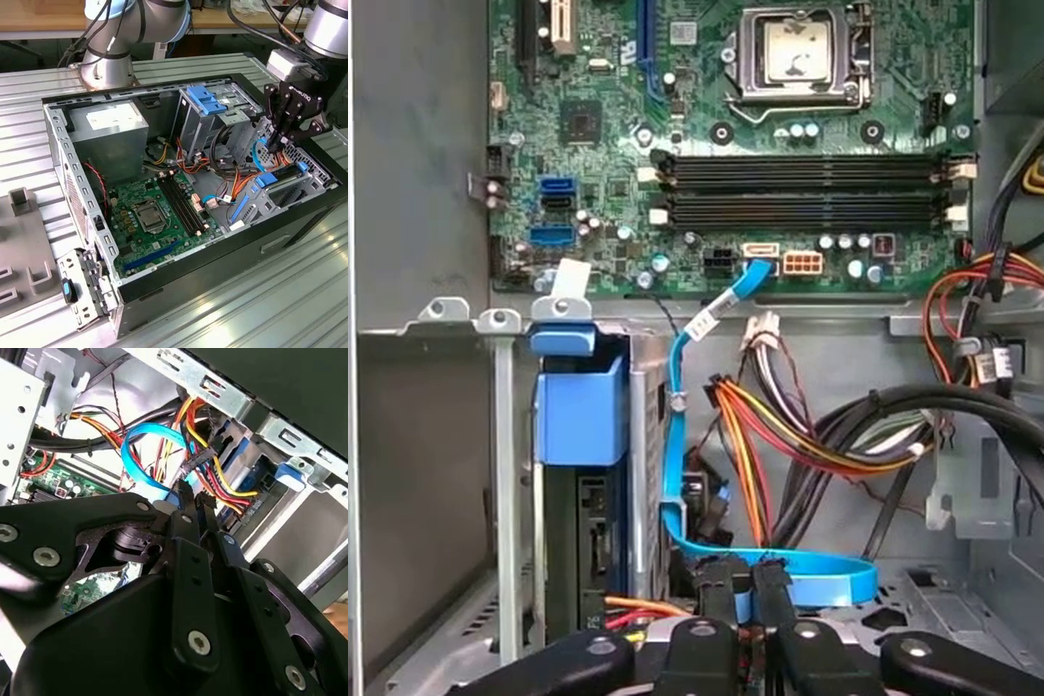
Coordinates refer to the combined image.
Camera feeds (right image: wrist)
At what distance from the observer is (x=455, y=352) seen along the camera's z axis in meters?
0.289

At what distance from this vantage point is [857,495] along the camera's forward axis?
1.067 ft

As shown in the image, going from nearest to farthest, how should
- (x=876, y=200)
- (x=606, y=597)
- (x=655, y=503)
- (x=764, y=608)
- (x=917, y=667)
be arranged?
1. (x=917, y=667)
2. (x=764, y=608)
3. (x=606, y=597)
4. (x=655, y=503)
5. (x=876, y=200)

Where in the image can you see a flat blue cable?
(675, 422)

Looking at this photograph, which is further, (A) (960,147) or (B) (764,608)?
(A) (960,147)

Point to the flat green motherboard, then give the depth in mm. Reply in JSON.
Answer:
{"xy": [714, 98], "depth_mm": 311}

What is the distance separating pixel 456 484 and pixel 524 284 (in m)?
0.104

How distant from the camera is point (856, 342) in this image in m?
0.320

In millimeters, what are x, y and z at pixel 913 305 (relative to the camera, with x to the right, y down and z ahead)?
(113, -22, 315)

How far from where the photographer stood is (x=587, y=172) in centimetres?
31.5

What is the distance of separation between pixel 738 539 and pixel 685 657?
23.4 cm

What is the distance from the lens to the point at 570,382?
175 mm

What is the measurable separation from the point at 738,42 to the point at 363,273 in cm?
20.7

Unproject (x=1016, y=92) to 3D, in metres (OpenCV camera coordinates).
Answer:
(0.153, -0.122, 0.289)

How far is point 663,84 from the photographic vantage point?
0.310m

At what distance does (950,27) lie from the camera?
0.304 metres

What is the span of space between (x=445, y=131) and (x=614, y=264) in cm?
9.9

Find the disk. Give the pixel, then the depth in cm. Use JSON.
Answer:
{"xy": [582, 439], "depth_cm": 17.5}

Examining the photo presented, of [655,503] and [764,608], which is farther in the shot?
[655,503]

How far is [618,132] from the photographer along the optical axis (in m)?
0.314
